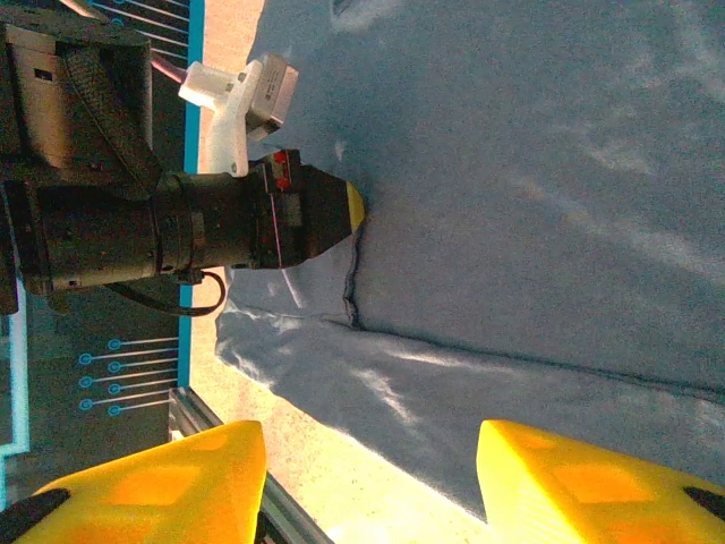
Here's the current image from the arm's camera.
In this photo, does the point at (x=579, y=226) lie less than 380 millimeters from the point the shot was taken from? yes
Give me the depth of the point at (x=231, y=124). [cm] 25.9 centimeters
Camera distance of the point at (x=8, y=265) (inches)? 7.4 inches
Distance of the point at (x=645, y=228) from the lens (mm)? 194 millimeters
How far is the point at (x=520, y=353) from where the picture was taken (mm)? 243 millimeters
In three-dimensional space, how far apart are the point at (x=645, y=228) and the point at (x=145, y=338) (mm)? 718 millimeters
